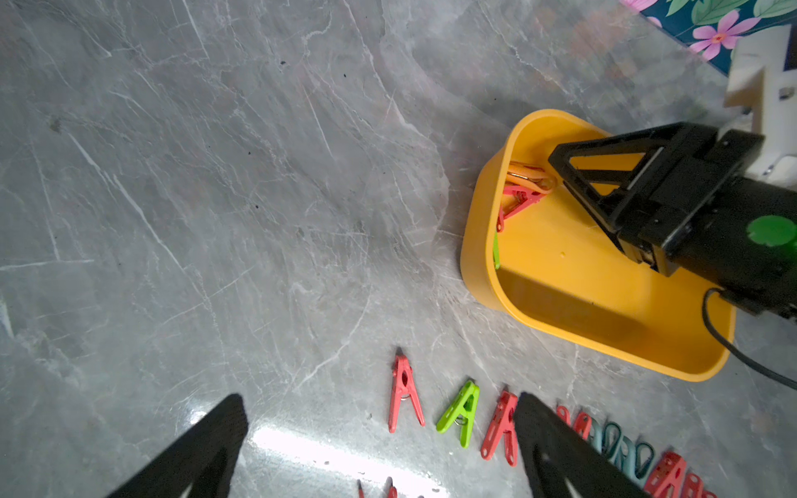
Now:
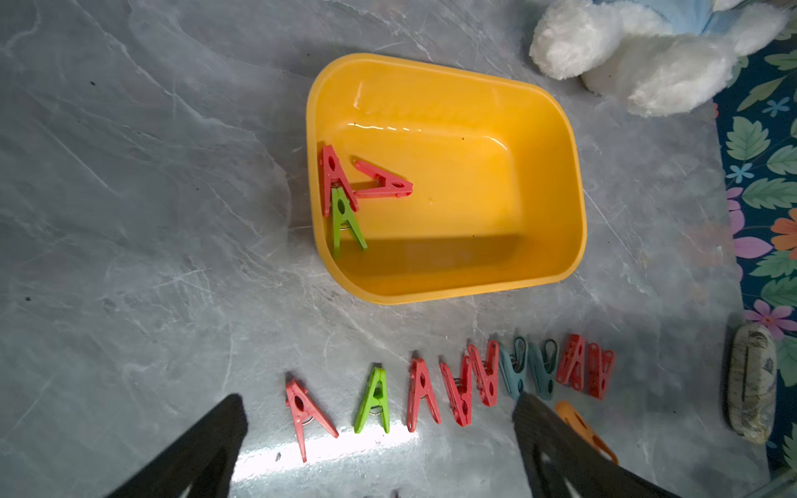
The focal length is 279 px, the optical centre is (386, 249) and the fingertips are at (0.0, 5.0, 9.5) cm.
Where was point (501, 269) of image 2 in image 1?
[611, 343]
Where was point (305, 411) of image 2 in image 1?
[406, 388]
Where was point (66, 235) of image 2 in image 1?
[293, 172]
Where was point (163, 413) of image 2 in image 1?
[305, 332]
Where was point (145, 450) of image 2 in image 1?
[283, 354]
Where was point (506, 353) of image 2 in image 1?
[598, 434]
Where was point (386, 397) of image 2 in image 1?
[473, 413]
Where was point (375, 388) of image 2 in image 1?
[466, 400]
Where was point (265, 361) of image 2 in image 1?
[386, 329]
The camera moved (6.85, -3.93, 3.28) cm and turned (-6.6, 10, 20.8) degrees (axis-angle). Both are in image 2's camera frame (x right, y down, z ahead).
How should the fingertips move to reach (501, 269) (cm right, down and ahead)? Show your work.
Match in image 1: (611, 343)
Lens distortion: small
With the camera's turn undone = (611, 343) rotated by (6.6, -10, -20.8) degrees = (548, 234)
Disparity in x = 548 − 501 = 47 px
Pixels from centre = 548 − 386 = 162 px
Depth = (focal length × move right − pixels from centre × move ahead) ÷ disparity = (279 × 6.85 − 162 × 3.28) ÷ 47 = (1911.15 − 531.36) ÷ 47 = 1379.79 ÷ 47 = 29.4 cm
Right of the camera ≈ 12.2 cm
Down from the camera ≈ 1.9 cm
From the fingertips = (right, down, depth) − fingertips = (12.2, 1.9, 29.4) − (0.0, 5.0, 9.5) = (12.2, -3.1, 19.9) cm
Is that point where the fingertips would close? no
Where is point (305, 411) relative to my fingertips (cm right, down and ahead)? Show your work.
Match in image 1: (406, 388)
Lens distortion: small
With the camera's turn undone = (406, 388) rotated by (6.6, -10, -20.8) degrees = (398, 343)
Disparity in x = 398 − 305 = 93 px
Pixels from centre = 398 − 386 = 12 px
Depth = (focal length × move right − pixels from centre × move ahead) ÷ disparity = (279 × 6.85 − 12 × 3.28) ÷ 93 = (1911.15 − 39.36) ÷ 93 = 1871.79 ÷ 93 = 20.1 cm
Right of the camera ≈ -5.8 cm
Down from the camera ≈ 10.9 cm
From the fingertips = (right, down, depth) − fingertips = (-5.8, 10.9, 20.1) − (0.0, 5.0, 9.5) = (-5.8, 5.9, 10.6) cm
Is that point where the fingertips would close? no
